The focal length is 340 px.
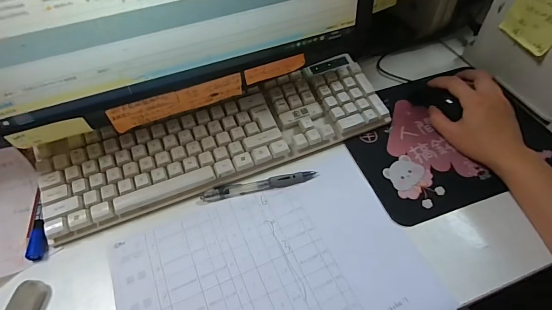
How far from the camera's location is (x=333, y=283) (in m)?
0.34

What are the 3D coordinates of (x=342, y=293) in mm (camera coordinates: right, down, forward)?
(65, 135, 335)

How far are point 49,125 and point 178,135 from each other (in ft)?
0.44

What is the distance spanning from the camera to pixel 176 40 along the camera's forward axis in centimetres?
36.8

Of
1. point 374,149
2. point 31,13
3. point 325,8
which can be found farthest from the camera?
point 374,149

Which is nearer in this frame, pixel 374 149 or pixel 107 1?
pixel 107 1

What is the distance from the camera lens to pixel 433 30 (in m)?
0.57

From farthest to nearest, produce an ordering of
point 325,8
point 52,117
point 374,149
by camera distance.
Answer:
point 374,149, point 325,8, point 52,117

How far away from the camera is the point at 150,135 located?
1.378 ft

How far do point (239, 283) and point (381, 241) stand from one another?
0.505 ft

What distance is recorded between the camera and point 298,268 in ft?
1.16

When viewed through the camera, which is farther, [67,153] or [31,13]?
[67,153]

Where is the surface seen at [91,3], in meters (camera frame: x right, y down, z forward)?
(-0.163, -0.134, 0.304)

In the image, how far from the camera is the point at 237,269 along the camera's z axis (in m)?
0.35

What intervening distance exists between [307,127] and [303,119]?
0.037 ft

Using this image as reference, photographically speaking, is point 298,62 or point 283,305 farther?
point 298,62

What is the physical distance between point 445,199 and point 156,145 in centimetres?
34.2

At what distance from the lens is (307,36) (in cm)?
40.9

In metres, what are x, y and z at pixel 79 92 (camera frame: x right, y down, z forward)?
(-0.201, -0.064, 0.352)

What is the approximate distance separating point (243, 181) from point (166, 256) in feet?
0.40

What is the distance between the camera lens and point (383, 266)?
35.0cm

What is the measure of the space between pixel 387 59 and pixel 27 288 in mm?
587

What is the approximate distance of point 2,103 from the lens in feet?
1.09
